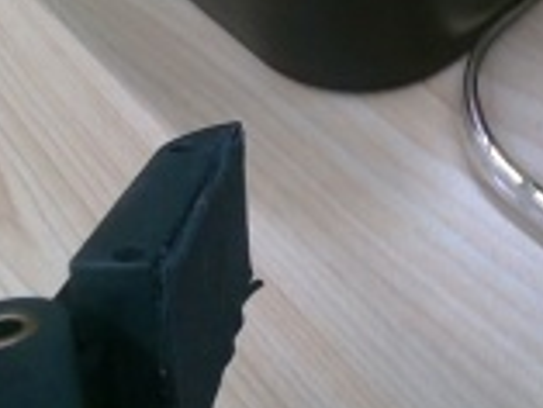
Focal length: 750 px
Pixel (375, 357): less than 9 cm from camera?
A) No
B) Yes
A) No
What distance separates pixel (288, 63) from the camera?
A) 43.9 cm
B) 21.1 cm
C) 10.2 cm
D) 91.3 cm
B) 21.1 cm
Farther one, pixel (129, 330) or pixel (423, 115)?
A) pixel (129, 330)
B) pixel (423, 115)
B) pixel (423, 115)
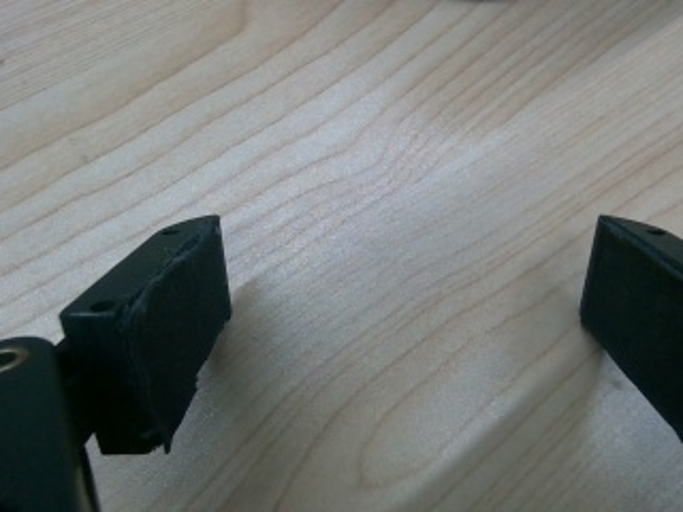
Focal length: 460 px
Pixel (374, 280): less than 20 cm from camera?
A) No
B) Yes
B) Yes
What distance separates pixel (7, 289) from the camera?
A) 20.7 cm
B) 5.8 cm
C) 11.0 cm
C) 11.0 cm
